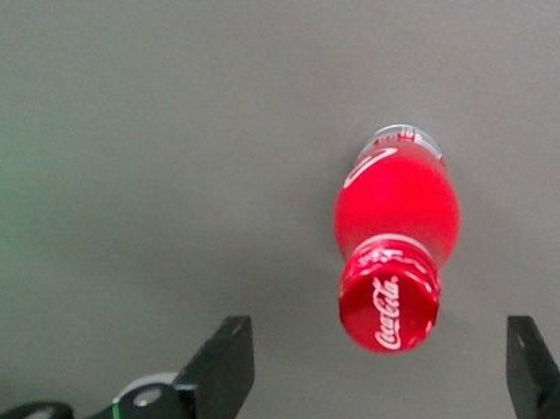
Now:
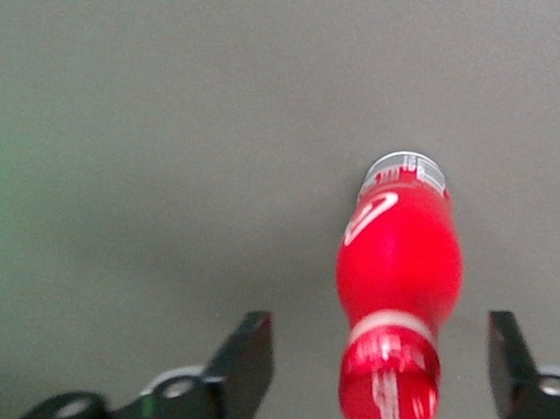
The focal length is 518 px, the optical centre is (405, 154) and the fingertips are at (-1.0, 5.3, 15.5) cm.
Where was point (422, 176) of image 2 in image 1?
[419, 141]
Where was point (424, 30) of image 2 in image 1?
[411, 5]
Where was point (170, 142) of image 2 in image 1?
[164, 131]
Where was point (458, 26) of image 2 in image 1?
out of view
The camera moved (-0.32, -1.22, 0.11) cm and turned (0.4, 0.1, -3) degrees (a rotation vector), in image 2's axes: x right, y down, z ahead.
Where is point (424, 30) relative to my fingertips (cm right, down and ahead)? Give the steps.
Match in image 1: (411, 5)
Lens distortion: small
Without the rotation = (411, 5) rotated by (-0.4, -0.1, 3) degrees = (418, 9)
Disparity in y = 9 - 30 = -21 px
Pixels from centre = 9 - 154 = -145 px
Depth = (focal length * move down - pixels from centre * move ahead) / disparity = (518 * (-1.22) - (-145) * 0.11) / (-21) = (-631.96 - (-15.95)) / (-21) = -616.01 / (-21) = 29.3 cm
Right of the camera = (x - centre x) * depth / focal length = (424 - 405) * 29.3 / 518 = 1.1 cm
Down from the camera = (y - centre y) * depth / focal length = (30 - 154) * 29.3 / 518 = -7.0 cm
From the fingertips = (right, down, depth) - fingertips = (1.1, -7.0, 29.3) - (-1.0, 5.3, 15.5) = (2.1, -12.3, 13.8) cm
Between the fingers? no
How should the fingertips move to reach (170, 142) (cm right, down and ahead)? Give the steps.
Match in image 1: (164, 131)
Lens distortion: small
Without the rotation = (164, 131) rotated by (-0.4, -0.1, 3) degrees = (164, 122)
Disparity in y = 122 - 142 = -20 px
Pixels from centre = 122 - 154 = -32 px
Depth = (focal length * move down - pixels from centre * move ahead) / disparity = (518 * (-1.22) - (-32) * 0.11) / (-20) = (-631.96 - (-3.52)) / (-20) = -628.44 / (-20) = 31.4 cm
Right of the camera = (x - centre x) * depth / focal length = (170 - 405) * 31.4 / 518 = -14.2 cm
Down from the camera = (y - centre y) * depth / focal length = (142 - 154) * 31.4 / 518 = -0.7 cm
From the fingertips = (right, down, depth) - fingertips = (-14.2, -0.7, 31.4) - (-1.0, 5.3, 15.5) = (-13.2, -6.0, 15.9) cm
Between the fingers? no
